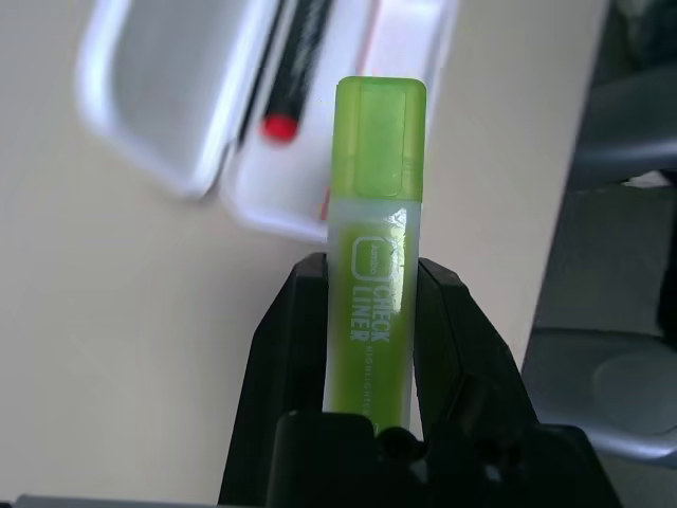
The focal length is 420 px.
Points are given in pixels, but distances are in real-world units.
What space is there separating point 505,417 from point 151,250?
171mm

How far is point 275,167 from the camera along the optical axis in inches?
7.65

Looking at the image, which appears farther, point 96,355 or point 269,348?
point 96,355

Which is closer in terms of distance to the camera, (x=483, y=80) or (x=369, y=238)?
(x=369, y=238)

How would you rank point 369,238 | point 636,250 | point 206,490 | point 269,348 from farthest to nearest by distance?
point 636,250, point 206,490, point 369,238, point 269,348

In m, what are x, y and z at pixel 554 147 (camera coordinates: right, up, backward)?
(0.102, 0.051, -0.194)

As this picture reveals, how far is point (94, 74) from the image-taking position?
4.34 inches

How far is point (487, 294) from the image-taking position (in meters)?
0.18

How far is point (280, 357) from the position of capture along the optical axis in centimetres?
8.0

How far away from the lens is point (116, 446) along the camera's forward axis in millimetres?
178

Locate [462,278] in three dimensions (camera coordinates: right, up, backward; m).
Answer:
(0.055, -0.010, -0.185)

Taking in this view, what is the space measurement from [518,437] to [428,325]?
0.04 meters

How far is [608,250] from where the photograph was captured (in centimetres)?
88.3

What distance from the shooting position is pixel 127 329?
18.7 cm

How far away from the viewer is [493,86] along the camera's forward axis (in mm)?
201

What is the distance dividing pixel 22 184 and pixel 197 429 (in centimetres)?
14.6

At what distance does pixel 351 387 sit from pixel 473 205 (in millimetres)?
117

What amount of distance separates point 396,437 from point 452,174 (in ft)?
0.51

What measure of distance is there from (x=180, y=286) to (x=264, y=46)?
0.12 meters

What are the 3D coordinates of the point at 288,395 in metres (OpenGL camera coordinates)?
(-0.009, -0.024, -0.073)

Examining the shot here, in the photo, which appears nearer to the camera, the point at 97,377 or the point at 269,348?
the point at 269,348

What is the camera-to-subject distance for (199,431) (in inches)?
6.97

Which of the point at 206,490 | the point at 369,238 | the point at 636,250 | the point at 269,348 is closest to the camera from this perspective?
the point at 269,348
